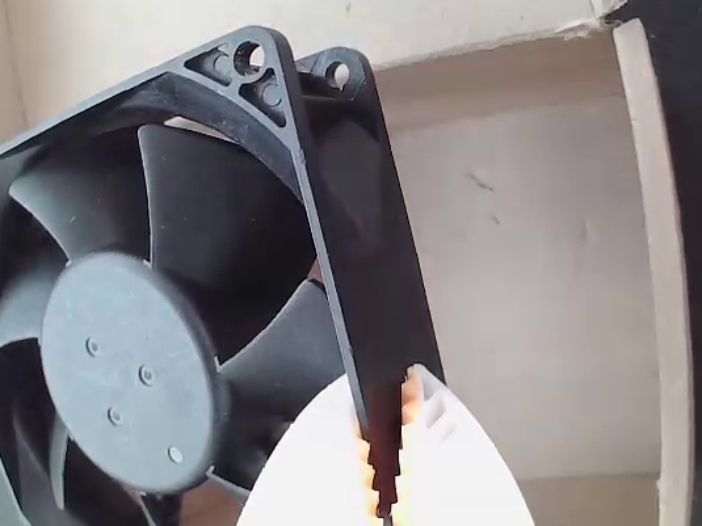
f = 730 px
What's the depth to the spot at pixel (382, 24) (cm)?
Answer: It's 14.1 cm away.
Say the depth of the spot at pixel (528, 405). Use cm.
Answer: About 22.5 cm from the camera.
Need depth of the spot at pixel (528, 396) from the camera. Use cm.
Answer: I'd say 22.5 cm.
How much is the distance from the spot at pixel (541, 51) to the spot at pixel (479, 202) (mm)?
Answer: About 93 mm apart.
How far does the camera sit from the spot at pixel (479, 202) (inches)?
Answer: Approximately 9.0 in.
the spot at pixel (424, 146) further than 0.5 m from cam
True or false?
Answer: false
